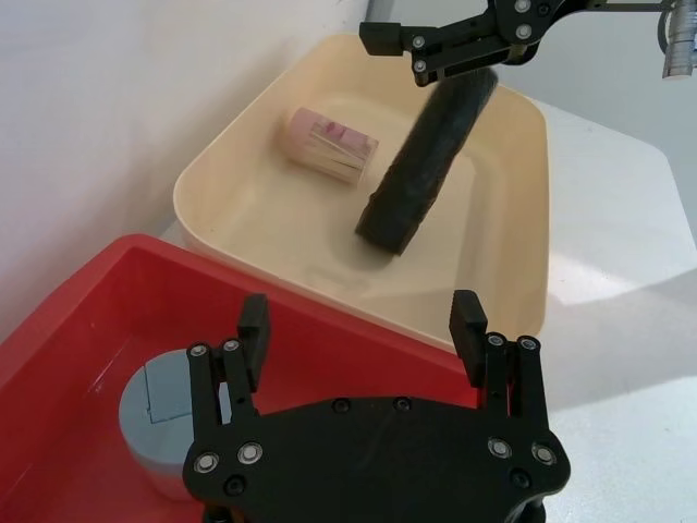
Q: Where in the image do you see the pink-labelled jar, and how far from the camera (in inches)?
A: (x=322, y=141), 16 in
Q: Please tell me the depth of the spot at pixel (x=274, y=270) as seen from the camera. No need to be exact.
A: 14 in
